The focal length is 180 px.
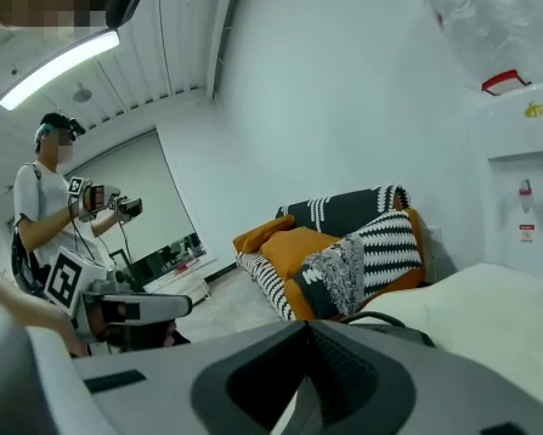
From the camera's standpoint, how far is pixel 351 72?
711 mm

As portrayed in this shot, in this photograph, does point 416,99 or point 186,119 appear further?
point 186,119

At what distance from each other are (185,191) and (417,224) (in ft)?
9.47

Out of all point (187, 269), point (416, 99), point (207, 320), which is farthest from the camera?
point (187, 269)

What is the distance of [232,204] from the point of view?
2904 millimetres

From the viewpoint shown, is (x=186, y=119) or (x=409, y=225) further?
(x=186, y=119)

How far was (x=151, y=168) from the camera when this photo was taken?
273.7 centimetres

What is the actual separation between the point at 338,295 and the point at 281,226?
125.3cm

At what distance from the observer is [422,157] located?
573 mm

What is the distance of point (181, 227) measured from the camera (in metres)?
2.87

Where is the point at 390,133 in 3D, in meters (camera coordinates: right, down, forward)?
(0.512, -0.392, 0.669)

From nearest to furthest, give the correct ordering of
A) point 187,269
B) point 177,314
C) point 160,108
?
1. point 177,314
2. point 187,269
3. point 160,108

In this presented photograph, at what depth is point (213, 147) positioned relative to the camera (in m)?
2.84

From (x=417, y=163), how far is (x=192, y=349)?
88.4 centimetres

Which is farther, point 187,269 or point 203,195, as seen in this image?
point 203,195

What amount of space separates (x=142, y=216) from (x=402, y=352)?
3.36 m

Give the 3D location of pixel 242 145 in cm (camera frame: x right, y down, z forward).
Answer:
(-41.5, -98.6, 247.3)

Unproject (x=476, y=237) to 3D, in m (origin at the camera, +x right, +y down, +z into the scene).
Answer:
(0.786, 0.064, 0.434)

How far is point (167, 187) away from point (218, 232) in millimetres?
1088

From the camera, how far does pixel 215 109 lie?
2848mm

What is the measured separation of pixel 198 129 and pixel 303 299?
3.09 m

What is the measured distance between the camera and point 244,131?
87.94 inches

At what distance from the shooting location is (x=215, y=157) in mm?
2849
